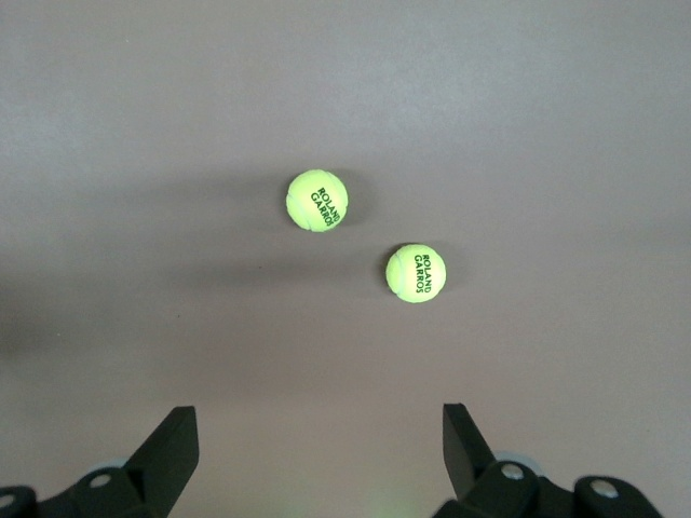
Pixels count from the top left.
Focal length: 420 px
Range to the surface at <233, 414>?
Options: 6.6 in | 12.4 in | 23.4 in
23.4 in

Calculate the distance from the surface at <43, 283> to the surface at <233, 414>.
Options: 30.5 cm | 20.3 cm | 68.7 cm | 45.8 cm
30.5 cm

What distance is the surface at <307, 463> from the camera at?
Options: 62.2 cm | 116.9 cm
62.2 cm

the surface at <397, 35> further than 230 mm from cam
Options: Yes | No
Yes

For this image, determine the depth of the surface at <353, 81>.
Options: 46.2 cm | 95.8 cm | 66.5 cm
46.2 cm

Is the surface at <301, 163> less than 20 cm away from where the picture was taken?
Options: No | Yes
No

